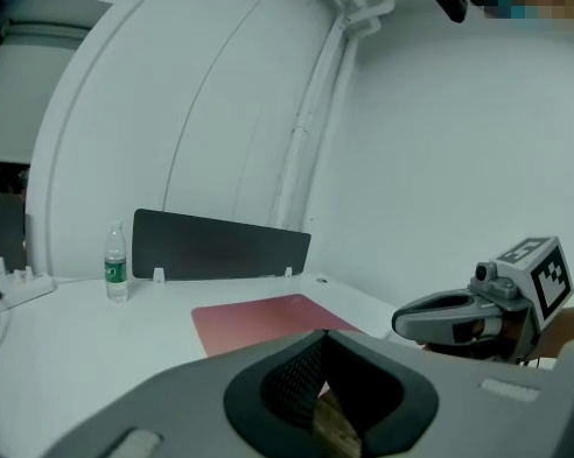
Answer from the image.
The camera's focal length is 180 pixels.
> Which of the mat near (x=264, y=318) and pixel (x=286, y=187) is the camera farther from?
I'd go with pixel (x=286, y=187).
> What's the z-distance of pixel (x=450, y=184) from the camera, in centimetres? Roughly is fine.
Approximately 63 cm.
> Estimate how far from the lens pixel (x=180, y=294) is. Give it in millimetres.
542 mm or so.
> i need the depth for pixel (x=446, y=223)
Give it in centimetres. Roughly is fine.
Roughly 63 cm from the viewpoint.
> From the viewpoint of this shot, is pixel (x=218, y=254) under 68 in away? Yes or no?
Yes.
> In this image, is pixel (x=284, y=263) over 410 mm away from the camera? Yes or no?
Yes.
